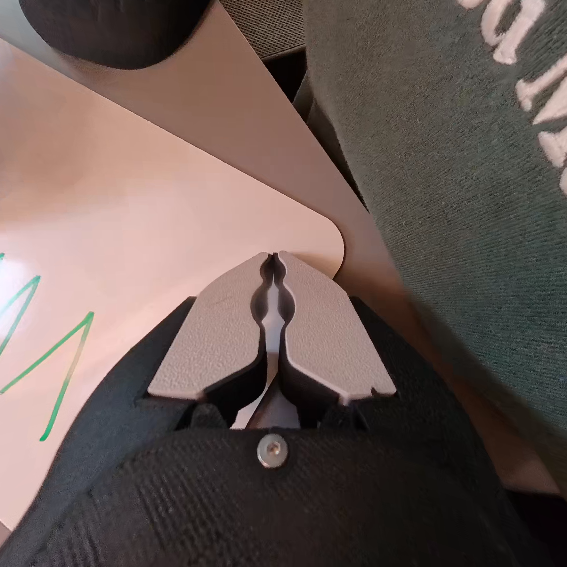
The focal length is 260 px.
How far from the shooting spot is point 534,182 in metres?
0.078

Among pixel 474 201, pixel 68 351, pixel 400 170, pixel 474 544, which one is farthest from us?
pixel 68 351

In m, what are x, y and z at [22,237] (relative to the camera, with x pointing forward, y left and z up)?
(0.156, 0.166, 0.030)

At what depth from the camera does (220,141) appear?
0.160m

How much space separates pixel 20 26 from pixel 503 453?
41.0cm

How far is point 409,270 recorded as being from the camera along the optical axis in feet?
0.464

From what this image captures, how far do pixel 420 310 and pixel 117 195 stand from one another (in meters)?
0.191

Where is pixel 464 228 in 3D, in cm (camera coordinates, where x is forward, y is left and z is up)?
(10.4, -7.1, 2.3)

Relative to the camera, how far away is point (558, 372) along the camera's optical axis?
10.1 cm

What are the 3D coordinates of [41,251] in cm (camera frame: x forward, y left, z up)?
(15.5, 15.2, 2.1)

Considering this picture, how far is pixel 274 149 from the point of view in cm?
15.8

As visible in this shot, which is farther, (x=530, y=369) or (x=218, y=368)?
(x=530, y=369)

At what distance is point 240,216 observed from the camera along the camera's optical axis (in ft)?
0.504

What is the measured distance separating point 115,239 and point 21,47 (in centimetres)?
17.0

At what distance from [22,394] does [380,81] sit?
0.800 feet

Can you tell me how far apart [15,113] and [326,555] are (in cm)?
28.0

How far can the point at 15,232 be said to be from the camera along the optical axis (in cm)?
15.7

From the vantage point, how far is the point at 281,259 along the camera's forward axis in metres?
0.118

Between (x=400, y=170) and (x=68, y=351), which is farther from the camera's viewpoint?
(x=68, y=351)

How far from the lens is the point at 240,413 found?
0.461 ft

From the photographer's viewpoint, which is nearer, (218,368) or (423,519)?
(423,519)

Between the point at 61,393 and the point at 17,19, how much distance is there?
10.64 inches

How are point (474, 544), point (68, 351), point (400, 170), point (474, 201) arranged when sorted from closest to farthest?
1. point (474, 544)
2. point (474, 201)
3. point (400, 170)
4. point (68, 351)
